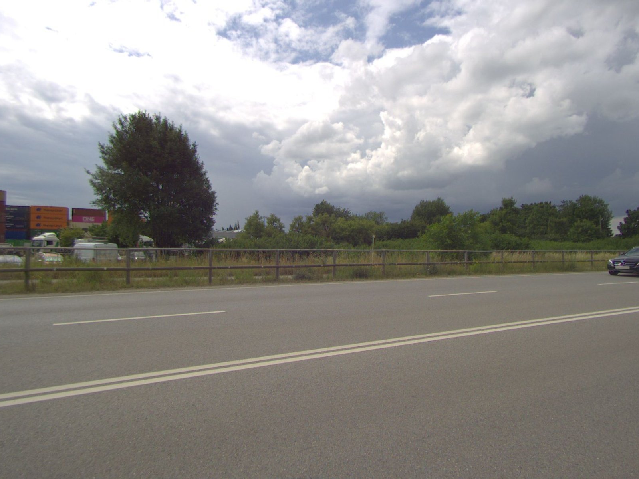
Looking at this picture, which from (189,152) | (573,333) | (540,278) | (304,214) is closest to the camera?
(573,333)

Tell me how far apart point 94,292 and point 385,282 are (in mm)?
9002

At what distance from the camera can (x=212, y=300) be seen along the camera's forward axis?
9250 millimetres

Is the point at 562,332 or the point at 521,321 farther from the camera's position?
the point at 521,321

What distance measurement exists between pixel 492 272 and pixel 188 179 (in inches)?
1001

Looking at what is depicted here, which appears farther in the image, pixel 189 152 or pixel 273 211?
pixel 273 211

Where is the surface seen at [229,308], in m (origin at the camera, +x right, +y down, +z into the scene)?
(-1.92, 1.41, 8.28)

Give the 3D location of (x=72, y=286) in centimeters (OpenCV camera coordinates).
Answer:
(-682, 125, 1050)

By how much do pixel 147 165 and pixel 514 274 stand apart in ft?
93.5

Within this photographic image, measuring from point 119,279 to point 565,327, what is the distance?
38.0 ft

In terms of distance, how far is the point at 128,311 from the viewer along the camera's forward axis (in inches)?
304

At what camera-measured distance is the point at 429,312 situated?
835 cm

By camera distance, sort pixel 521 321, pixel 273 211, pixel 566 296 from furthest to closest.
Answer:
1. pixel 273 211
2. pixel 566 296
3. pixel 521 321

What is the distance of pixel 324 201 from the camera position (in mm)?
58628

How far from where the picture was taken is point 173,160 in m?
32.5

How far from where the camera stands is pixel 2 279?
12.0 metres

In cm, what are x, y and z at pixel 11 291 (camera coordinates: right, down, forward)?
(-787, 128, 965)

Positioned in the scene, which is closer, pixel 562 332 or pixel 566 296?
pixel 562 332

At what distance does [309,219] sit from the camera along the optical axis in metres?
46.2

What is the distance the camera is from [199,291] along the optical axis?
34.9ft

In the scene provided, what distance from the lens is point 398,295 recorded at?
1079cm

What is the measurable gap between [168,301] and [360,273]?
9.49 m

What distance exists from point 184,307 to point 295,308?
2.37m
